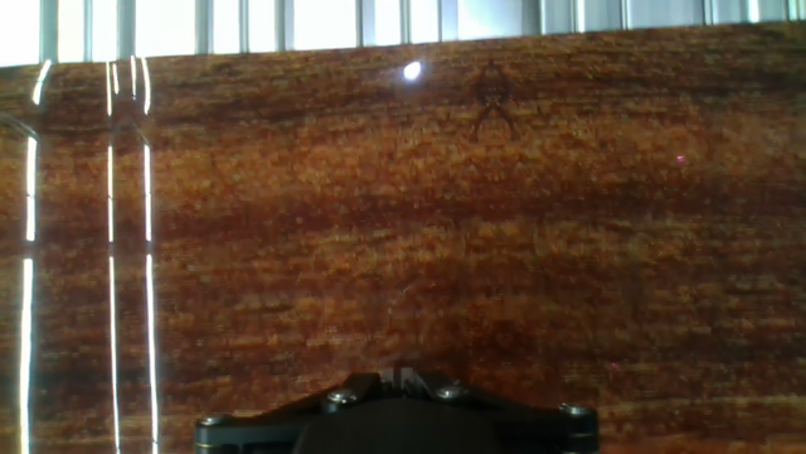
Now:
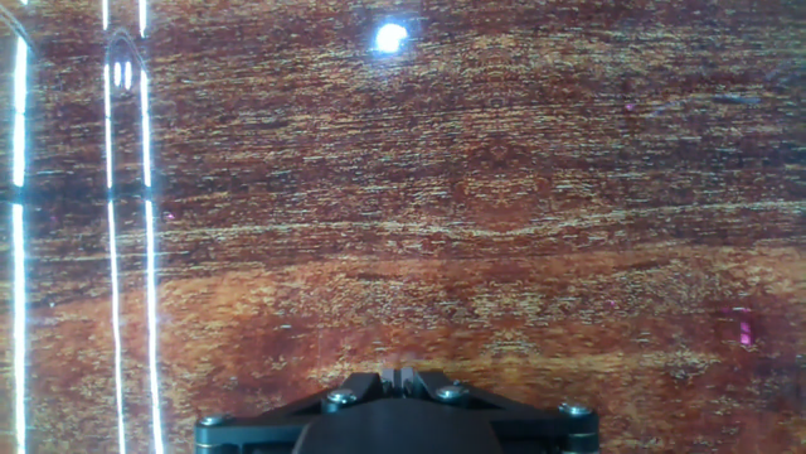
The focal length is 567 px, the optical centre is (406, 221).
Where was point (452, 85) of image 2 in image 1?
[457, 271]
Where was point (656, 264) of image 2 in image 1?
out of view
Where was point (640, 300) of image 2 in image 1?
out of view
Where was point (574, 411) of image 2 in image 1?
on the gripper
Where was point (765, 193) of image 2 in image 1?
[776, 389]
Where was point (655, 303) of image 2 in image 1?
out of view
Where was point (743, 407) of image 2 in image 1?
out of view
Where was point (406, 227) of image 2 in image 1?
hidden
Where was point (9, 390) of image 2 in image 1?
out of view
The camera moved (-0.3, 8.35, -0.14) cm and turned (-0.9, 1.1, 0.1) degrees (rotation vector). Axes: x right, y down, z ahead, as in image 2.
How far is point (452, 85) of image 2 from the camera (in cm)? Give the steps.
In image 1: (457, 271)
Lens distortion: small
Corrected for the turn = (457, 271) rotated by (0.9, -1.1, -0.1) degrees = (446, 262)
Parallax in y = 262 − 85 = 177 px
Pixels from centre = 262 − 221 = 41 px
Depth = (focal length × move down − pixels from centre × move ahead) / parallax = (567 × 8.35 − 41 × (-0.14)) / 177 = (4734.45 − (-5.74)) / 177 = 4740.19 / 177 = 26.8 cm
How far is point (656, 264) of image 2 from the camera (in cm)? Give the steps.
In image 1: out of view, so can't triangulate
Depth by eye ≈ 26.1 cm
